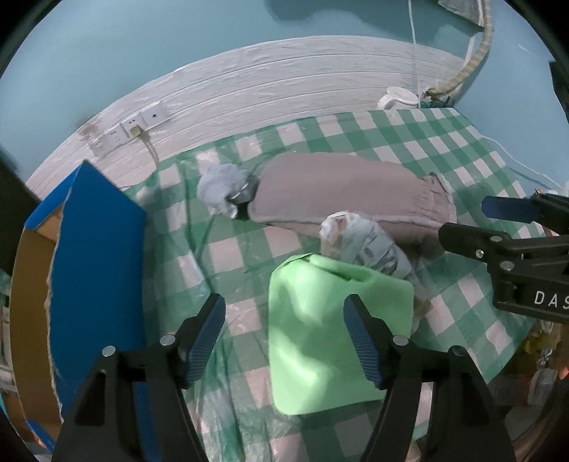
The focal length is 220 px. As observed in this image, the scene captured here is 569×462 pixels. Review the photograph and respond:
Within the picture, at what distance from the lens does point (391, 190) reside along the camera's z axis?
0.179 meters

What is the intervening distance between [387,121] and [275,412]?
1.299ft

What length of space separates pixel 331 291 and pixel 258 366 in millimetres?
92

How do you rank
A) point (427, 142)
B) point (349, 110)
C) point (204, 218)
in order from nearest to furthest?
1. point (204, 218)
2. point (427, 142)
3. point (349, 110)

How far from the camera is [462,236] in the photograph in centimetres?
9.5

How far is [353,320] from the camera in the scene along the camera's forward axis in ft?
0.316

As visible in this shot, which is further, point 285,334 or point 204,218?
point 204,218

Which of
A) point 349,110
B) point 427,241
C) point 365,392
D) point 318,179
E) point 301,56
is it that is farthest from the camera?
point 349,110

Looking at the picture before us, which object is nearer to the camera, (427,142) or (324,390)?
(324,390)

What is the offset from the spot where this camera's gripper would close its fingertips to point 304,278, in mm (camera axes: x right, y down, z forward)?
(17, -5, 33)

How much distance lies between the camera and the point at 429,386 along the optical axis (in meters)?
0.126

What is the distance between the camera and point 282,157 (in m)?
0.247

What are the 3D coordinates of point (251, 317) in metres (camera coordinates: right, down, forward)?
(-0.028, 0.070, 0.185)

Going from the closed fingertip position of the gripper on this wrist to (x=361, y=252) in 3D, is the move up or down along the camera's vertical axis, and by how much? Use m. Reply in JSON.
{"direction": "up", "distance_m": 0.026}

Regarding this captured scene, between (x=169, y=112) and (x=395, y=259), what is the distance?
75.4 cm

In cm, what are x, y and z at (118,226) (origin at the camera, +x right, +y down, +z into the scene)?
(-16.6, -1.3, 17.5)

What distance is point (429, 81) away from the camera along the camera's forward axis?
0.608 metres

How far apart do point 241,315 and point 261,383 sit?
65 millimetres

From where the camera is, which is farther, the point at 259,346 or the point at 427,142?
the point at 427,142

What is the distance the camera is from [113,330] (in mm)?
132

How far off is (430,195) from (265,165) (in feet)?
0.633

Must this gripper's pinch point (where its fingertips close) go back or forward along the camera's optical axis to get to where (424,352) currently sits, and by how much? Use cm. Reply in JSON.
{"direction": "back", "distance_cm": 6.5}

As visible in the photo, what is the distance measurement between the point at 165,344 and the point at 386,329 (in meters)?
0.090

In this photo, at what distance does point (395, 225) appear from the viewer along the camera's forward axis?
17.7 centimetres

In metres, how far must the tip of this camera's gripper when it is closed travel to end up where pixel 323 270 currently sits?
0.045

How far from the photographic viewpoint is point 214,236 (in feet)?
0.727

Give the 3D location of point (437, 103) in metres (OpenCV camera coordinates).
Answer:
(0.729, -0.642, 0.681)
